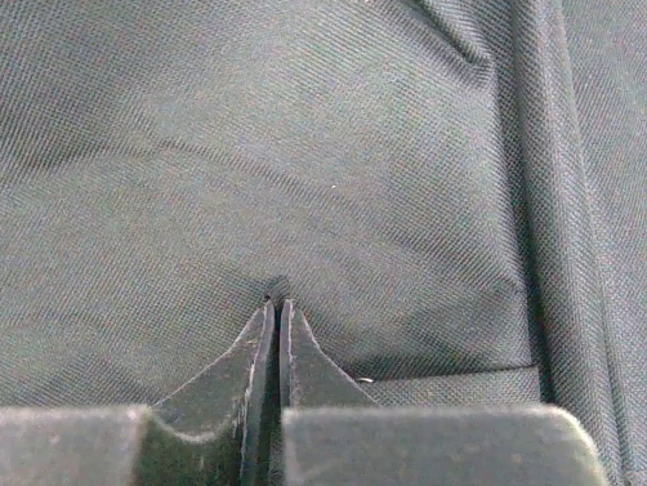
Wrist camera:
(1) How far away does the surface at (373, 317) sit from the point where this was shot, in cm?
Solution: 14.4
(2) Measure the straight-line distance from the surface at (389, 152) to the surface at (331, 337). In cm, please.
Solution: 5.3
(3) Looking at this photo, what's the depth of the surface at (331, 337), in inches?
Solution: 5.6
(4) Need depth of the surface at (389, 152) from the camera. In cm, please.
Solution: 13.8
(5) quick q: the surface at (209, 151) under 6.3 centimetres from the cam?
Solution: no
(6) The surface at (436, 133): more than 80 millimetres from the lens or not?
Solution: yes
